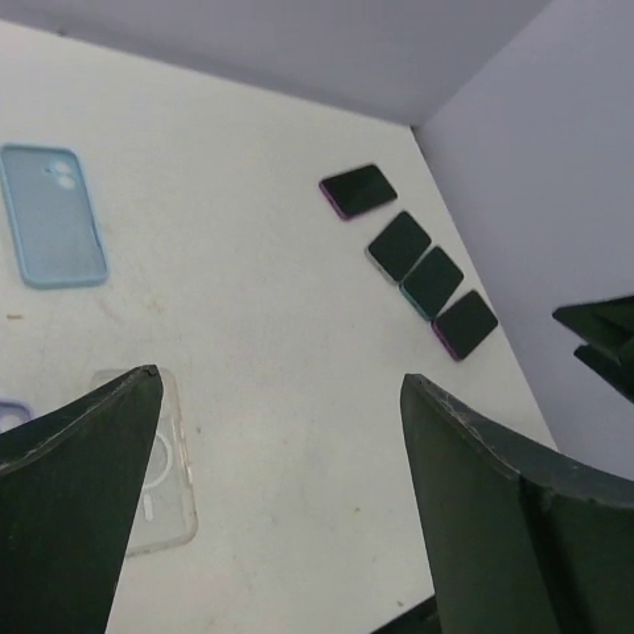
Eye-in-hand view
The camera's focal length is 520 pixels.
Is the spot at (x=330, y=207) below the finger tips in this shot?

no

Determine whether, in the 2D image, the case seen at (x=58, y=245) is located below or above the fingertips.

above

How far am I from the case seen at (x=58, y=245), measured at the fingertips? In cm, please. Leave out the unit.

40.3

